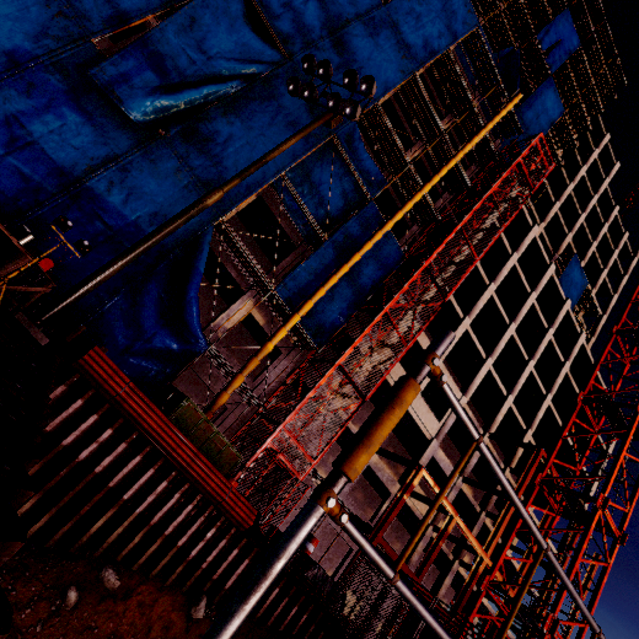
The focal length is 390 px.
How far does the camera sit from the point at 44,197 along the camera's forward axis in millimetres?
13332

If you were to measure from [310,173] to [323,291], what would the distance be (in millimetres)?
6245

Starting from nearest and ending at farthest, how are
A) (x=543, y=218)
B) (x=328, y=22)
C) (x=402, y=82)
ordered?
1. (x=328, y=22)
2. (x=402, y=82)
3. (x=543, y=218)

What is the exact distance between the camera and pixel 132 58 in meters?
14.5

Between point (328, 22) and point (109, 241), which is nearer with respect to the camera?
point (109, 241)

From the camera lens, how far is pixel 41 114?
43.4ft

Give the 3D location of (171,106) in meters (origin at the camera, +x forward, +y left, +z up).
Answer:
(15.49, 6.09, 8.73)

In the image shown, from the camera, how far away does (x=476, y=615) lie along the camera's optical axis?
621 inches

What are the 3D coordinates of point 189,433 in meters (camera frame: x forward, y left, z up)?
(13.49, 4.55, -3.94)

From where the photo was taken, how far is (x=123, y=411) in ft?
31.7

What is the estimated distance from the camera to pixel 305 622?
12525mm

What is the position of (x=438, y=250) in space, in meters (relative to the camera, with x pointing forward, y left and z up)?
(23.15, -6.77, 4.04)

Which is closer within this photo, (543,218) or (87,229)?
(87,229)

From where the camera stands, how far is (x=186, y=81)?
15864 millimetres

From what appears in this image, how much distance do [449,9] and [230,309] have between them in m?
24.1

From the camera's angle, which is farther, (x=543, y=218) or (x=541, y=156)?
(x=543, y=218)

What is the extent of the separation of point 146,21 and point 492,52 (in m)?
34.5

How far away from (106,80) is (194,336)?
33.6 feet

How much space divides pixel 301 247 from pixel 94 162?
34.7 feet

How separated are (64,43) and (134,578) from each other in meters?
17.6

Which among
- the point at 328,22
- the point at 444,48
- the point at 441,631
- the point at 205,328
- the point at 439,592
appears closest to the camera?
the point at 441,631

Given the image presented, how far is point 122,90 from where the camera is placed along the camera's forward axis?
1430 centimetres

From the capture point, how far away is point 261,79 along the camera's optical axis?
18036 mm
